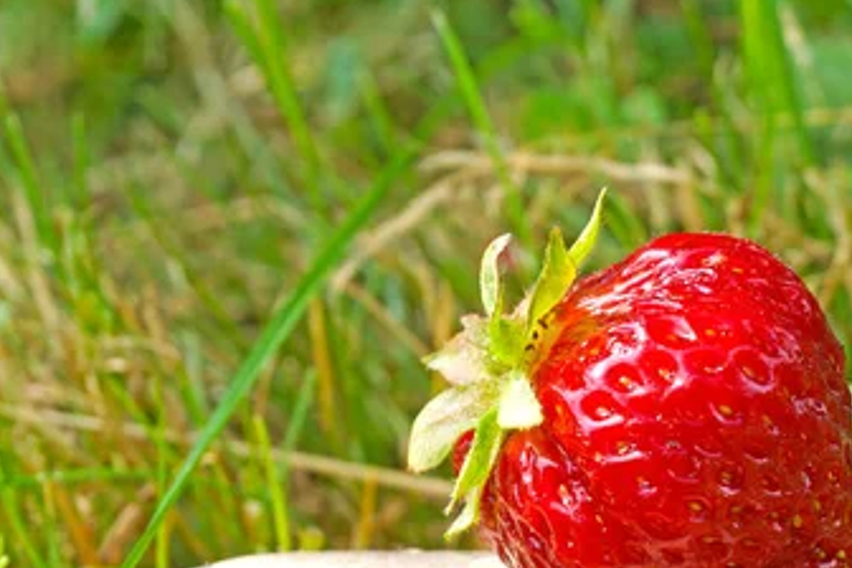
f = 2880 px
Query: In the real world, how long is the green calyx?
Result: 1.3 inches.
